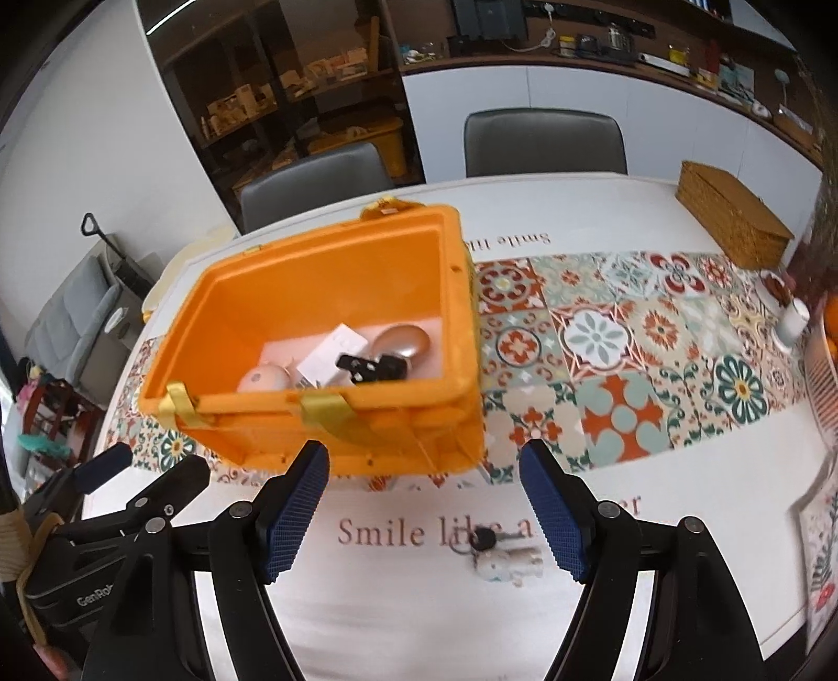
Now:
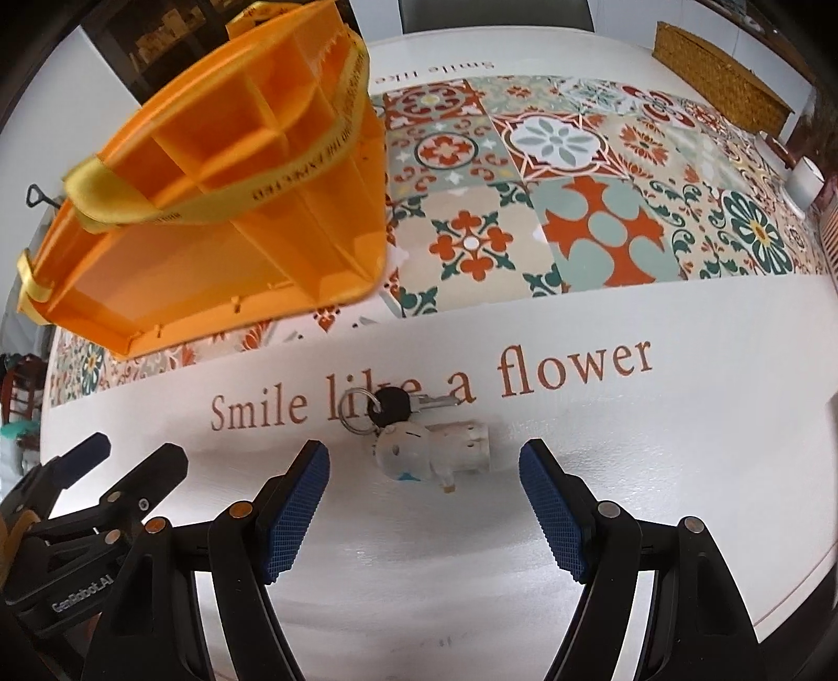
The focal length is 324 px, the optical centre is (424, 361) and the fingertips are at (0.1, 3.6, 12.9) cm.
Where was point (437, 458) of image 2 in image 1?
[513, 569]
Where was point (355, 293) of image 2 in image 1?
[463, 468]
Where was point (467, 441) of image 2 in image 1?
[531, 560]
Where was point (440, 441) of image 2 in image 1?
[514, 560]
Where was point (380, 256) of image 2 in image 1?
[480, 445]
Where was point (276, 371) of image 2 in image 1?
[398, 509]
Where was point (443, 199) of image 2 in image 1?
[518, 395]
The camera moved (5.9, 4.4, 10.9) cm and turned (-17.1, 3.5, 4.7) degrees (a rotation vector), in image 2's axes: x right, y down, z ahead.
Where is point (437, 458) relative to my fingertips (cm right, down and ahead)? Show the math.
Match in image 1: (513, 569)
Lens distortion: too large to triangulate
Estimated depth ≈ 13.2 cm
Right of the camera ≈ 0.6 cm
Down from the camera ≈ 4.1 cm
From the fingertips = (right, down, depth) - fingertips = (0.6, 4.1, 13.2) - (0.1, 3.6, 12.9) = (0.5, 0.5, 0.3) cm
Would closing now pinch that exact spot? yes
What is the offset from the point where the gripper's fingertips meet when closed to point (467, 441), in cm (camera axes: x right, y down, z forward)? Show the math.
Match in image 1: (531, 560)
Lens distortion: too large to triangulate
Estimated depth ≈ 13.2 cm
Right of the camera = (x - centre x) · depth / focal length = (467 - 424) · 13.2 / 324 = 1.8 cm
Down from the camera = (y - centre y) · depth / focal length = (441 - 361) · 13.2 / 324 = 3.3 cm
From the fingertips = (right, down, depth) - fingertips = (1.8, 3.3, 13.2) - (0.1, 3.6, 12.9) = (1.7, -0.3, 0.3) cm
Would closing now pinch that exact spot? yes
